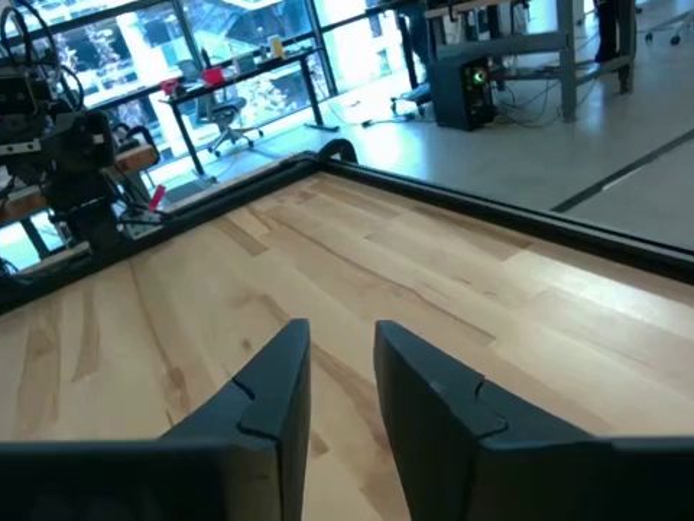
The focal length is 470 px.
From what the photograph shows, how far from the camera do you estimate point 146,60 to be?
385.0 cm

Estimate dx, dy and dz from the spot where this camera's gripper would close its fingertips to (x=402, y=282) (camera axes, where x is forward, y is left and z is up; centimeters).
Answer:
(34.5, -5.0, -0.3)

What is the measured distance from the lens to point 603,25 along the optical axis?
11.619ft

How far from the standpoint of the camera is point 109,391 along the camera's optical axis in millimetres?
416

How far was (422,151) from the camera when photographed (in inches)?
138.36

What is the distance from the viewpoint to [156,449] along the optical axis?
34mm

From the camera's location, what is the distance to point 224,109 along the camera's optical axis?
4127mm

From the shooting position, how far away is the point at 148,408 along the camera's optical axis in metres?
0.380

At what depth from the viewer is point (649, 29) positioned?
4445mm

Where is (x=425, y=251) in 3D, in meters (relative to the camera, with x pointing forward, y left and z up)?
(0.494, -0.080, 0.010)

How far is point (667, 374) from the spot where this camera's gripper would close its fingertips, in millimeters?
269

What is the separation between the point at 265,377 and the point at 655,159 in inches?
114.02

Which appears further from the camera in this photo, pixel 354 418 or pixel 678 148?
pixel 678 148

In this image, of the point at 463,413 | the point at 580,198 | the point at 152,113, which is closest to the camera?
the point at 463,413

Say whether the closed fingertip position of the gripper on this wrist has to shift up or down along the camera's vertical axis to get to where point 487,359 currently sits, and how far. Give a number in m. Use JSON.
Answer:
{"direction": "down", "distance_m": 0.051}

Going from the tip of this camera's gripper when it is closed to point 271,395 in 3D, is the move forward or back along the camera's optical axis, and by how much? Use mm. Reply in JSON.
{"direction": "back", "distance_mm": 42}

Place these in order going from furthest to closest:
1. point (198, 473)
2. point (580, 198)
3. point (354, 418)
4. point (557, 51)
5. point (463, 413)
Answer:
1. point (557, 51)
2. point (580, 198)
3. point (354, 418)
4. point (463, 413)
5. point (198, 473)

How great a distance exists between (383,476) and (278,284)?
27.3 centimetres

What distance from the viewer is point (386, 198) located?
2.106ft

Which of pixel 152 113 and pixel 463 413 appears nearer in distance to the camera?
pixel 463 413

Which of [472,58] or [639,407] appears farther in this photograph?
[472,58]

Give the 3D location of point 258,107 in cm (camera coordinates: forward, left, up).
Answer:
(426.7, 81.8, 139.6)

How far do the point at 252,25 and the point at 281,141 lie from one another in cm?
102.1

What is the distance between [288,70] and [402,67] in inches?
46.37

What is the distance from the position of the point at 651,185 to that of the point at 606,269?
223.8 centimetres

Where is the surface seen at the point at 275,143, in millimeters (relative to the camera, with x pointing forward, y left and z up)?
(4326, 666, 1075)

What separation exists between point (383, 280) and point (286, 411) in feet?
1.326
